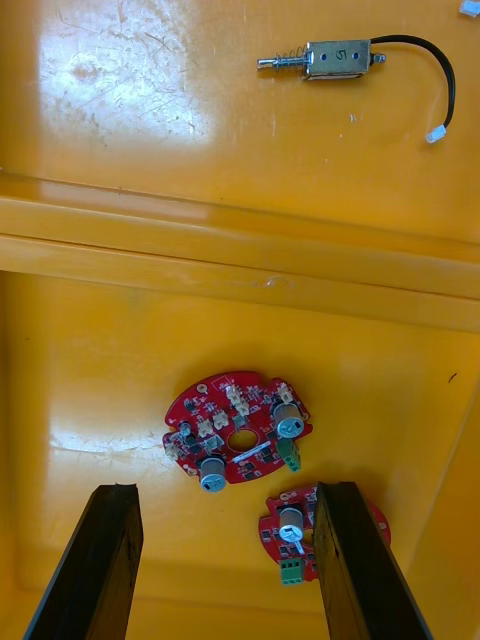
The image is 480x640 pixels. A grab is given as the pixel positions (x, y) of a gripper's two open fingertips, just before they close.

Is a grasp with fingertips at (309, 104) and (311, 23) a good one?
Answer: Yes

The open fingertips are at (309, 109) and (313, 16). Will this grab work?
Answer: Yes

